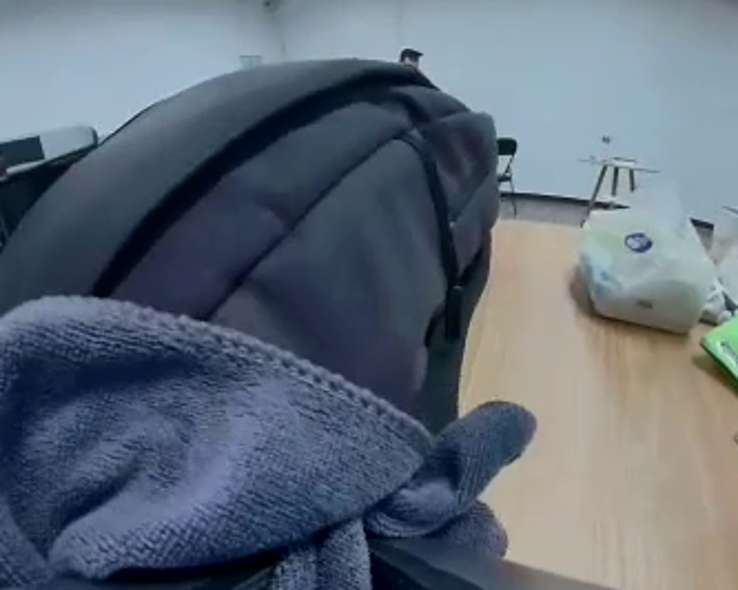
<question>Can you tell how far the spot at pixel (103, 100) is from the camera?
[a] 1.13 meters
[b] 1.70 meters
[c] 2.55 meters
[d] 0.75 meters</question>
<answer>c</answer>
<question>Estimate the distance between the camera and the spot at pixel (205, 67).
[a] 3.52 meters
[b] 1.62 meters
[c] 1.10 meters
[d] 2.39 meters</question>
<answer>a</answer>
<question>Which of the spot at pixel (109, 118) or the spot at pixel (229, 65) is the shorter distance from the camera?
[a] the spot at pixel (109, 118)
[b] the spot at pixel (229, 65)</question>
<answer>a</answer>
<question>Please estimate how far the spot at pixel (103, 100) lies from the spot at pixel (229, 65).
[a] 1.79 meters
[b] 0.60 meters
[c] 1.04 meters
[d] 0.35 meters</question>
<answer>a</answer>
